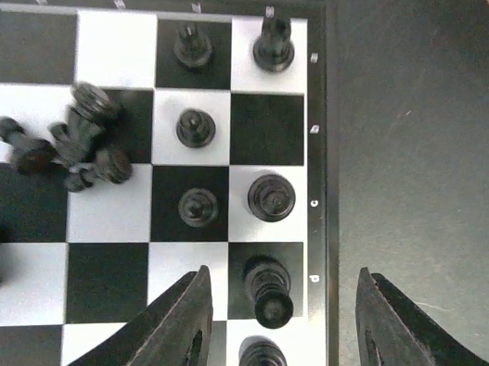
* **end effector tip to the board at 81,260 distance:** 9.3 centimetres
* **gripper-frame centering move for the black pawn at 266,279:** 0.8 centimetres to the left, 2.9 centimetres down
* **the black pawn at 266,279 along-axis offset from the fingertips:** 3.5 centimetres
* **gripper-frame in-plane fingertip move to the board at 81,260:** 8.1 centimetres to the left, 2.4 centimetres down
